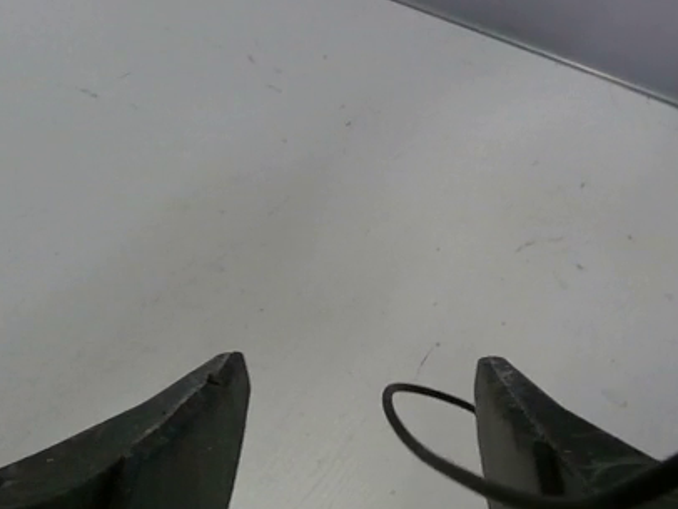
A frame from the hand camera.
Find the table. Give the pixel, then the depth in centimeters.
column 194, row 142, 46 cm
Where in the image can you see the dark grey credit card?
There isn't a dark grey credit card in this view.
